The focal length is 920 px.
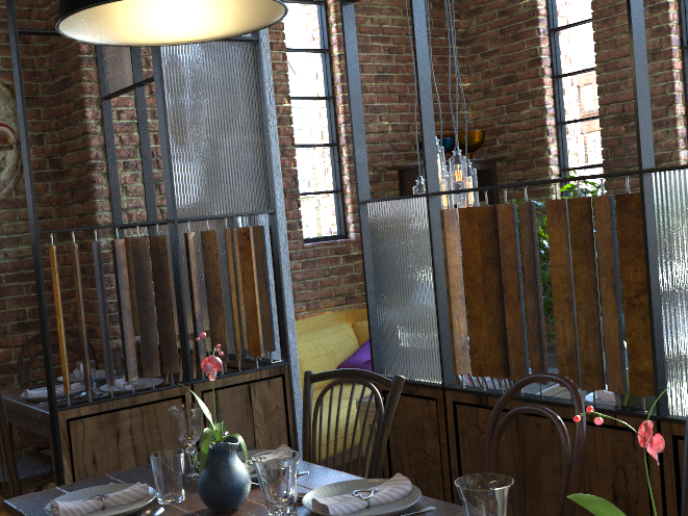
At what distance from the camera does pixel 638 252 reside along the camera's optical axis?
230 centimetres

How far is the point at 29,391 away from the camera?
377cm

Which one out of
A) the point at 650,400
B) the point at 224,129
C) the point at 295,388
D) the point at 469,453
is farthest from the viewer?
the point at 295,388

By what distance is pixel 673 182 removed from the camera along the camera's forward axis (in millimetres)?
2215

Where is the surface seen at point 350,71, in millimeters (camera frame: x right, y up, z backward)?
(16, 618, -3053)

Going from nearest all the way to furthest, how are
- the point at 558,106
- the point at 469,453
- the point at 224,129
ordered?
the point at 469,453 < the point at 224,129 < the point at 558,106

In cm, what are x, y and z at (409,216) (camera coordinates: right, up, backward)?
(20, 13, -293)

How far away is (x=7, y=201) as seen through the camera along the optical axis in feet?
15.2

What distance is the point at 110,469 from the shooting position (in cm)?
310

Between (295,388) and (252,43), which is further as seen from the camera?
(295,388)

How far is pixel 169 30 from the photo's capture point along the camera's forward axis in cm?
233

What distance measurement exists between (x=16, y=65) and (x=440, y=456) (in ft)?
6.10

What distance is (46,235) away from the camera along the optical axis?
476 cm

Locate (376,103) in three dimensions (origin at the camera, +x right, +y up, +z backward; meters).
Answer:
(0.21, 1.04, -6.22)

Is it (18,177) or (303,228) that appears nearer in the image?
(18,177)

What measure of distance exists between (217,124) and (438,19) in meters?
3.58

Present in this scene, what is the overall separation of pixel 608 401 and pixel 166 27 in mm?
1751

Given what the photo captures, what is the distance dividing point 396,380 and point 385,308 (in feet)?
1.43

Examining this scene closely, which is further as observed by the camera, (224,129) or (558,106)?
(558,106)

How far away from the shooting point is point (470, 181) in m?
4.41

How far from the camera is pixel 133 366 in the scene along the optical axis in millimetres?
3180

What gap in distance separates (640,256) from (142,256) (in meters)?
1.69

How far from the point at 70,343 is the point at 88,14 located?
9.77ft
